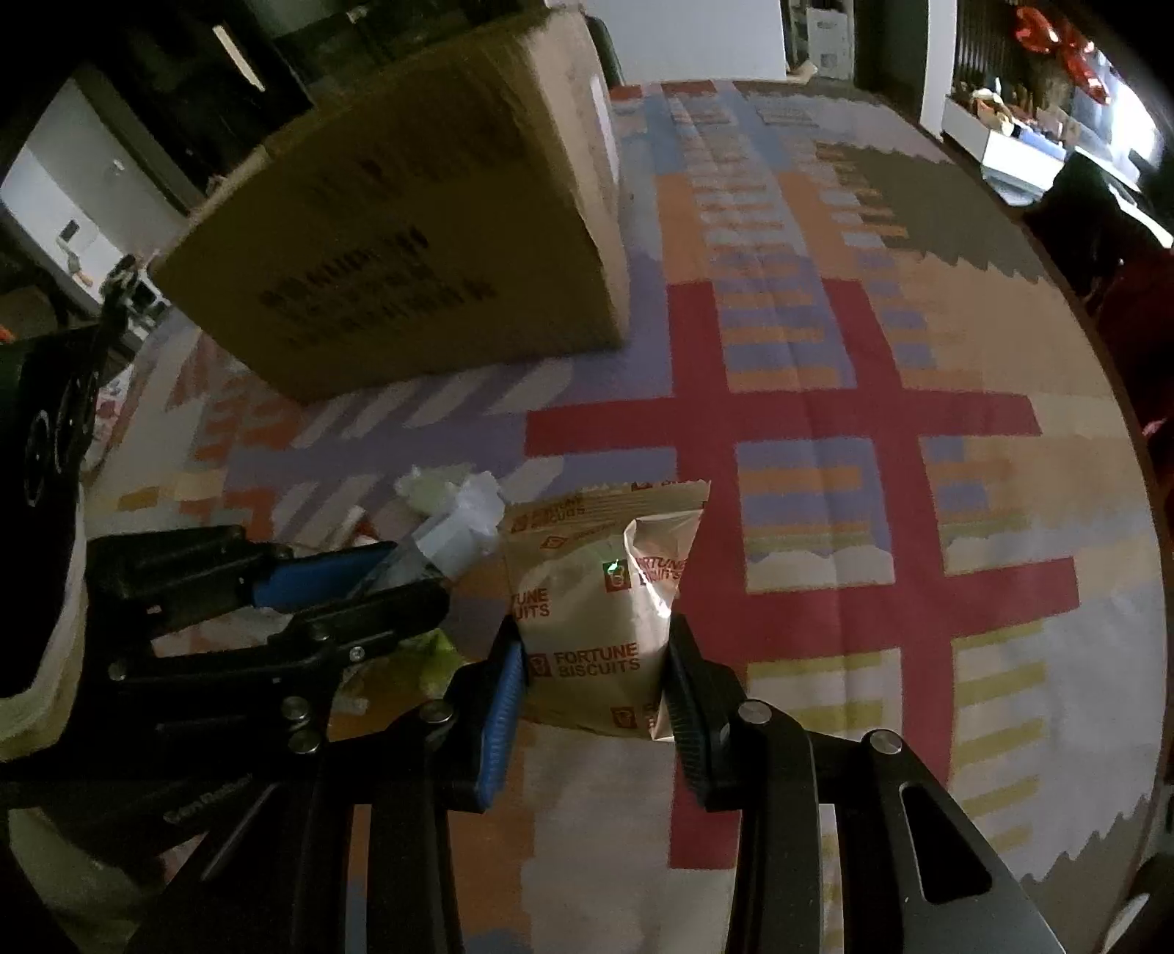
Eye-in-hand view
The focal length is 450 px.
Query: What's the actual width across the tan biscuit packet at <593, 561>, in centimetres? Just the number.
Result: 4.0
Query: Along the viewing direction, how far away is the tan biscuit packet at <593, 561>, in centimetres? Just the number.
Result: 10.3
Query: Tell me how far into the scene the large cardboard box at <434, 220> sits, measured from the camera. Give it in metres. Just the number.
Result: 0.133
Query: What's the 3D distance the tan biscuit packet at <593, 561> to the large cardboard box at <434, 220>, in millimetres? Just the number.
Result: 133
